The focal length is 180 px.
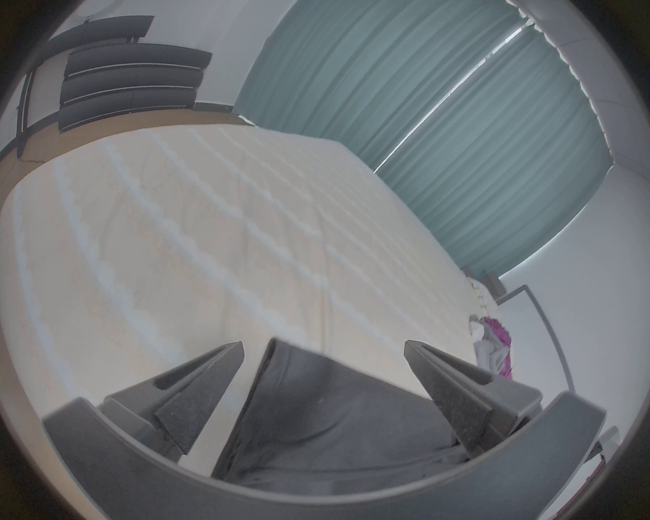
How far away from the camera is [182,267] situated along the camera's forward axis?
0.431ft

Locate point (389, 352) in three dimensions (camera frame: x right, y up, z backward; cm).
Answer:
(9.4, -13.4, -22.7)

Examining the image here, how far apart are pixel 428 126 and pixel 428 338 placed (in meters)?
1.56

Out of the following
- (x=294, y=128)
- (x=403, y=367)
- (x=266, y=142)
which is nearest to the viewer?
(x=403, y=367)

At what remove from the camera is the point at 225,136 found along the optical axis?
292 millimetres

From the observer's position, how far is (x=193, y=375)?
0.05m

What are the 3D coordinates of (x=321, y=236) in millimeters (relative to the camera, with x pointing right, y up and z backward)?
(-4, 39, -286)

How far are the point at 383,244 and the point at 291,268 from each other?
28.8 cm

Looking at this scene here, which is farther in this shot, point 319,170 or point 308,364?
point 319,170

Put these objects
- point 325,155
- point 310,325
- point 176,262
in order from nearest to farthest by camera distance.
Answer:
point 176,262, point 310,325, point 325,155

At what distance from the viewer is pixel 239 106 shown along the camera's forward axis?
1.49 metres

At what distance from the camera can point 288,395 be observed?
12.3cm

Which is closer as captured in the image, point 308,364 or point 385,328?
point 308,364

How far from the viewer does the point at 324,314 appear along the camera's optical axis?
7.89 inches

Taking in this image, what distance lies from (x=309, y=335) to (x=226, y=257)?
0.12 m

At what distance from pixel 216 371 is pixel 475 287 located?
5.685ft

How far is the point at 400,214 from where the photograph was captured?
811mm

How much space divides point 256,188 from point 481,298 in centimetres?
161.5

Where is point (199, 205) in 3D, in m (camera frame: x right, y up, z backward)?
(-0.149, 0.066, -0.177)

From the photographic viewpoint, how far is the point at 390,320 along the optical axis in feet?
0.89

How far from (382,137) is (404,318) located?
1.52 metres

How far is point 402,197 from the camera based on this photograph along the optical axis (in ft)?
4.75

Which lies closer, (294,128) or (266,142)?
(266,142)
